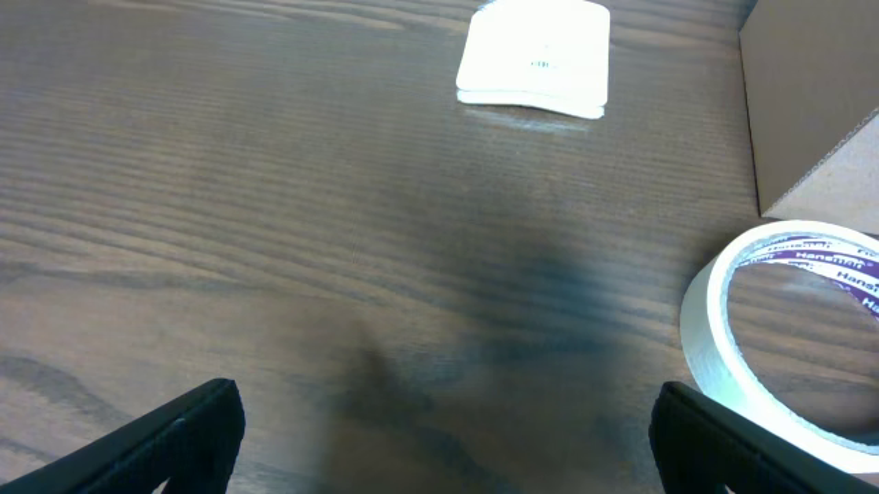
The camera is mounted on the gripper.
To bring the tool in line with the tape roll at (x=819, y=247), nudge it right.
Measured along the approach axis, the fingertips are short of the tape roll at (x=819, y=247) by 9 cm.
